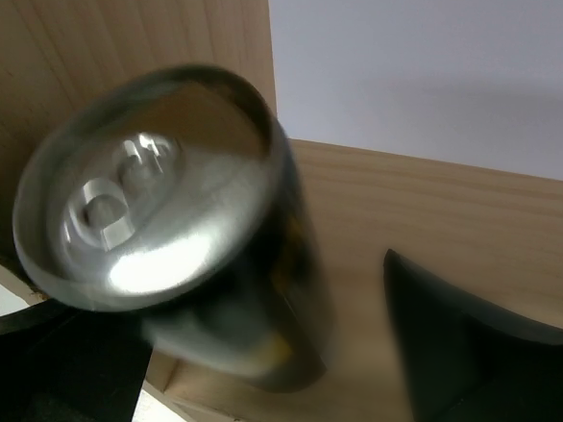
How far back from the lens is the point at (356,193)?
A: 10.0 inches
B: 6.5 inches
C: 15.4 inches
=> A
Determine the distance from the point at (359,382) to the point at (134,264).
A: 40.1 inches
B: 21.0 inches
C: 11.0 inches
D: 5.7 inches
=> D
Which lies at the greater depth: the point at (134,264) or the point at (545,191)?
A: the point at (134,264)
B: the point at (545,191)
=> B
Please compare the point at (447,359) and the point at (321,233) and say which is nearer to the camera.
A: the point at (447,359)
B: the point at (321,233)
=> A
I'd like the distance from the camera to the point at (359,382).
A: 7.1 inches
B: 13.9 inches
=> A
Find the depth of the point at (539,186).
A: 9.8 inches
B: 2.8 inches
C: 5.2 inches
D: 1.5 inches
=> A
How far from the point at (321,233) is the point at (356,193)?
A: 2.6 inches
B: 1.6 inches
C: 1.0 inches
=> B
